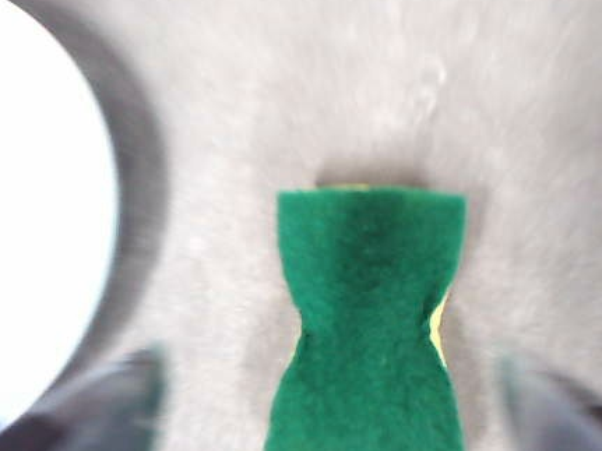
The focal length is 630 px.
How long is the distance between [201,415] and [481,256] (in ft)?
0.409

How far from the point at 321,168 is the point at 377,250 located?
0.194 feet

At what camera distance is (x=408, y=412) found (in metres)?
0.202

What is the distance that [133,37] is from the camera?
0.911ft

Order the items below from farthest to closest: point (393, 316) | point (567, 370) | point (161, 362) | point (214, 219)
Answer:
1. point (214, 219)
2. point (567, 370)
3. point (393, 316)
4. point (161, 362)

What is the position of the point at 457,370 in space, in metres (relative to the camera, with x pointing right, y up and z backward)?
(0.059, -0.055, -0.234)

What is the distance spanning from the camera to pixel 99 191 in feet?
0.822

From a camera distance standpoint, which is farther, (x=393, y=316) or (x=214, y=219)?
(x=214, y=219)

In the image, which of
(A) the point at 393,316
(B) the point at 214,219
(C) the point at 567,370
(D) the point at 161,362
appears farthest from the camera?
(B) the point at 214,219

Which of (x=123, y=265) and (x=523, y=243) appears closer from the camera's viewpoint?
(x=523, y=243)

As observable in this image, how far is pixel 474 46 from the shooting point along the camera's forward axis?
0.252m

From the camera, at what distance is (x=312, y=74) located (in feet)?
0.859

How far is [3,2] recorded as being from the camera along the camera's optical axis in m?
0.255

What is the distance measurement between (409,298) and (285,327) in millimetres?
59

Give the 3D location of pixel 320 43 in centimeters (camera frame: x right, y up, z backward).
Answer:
(0.8, 7.6, -26.3)

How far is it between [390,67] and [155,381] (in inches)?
6.91

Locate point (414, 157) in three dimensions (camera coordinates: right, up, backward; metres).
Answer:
(0.045, 0.027, -0.249)

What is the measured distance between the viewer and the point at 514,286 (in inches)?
9.24

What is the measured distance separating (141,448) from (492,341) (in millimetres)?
154

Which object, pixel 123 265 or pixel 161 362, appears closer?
pixel 161 362

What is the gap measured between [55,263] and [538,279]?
0.624 feet

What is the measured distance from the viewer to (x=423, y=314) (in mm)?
210

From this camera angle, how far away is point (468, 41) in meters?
0.253
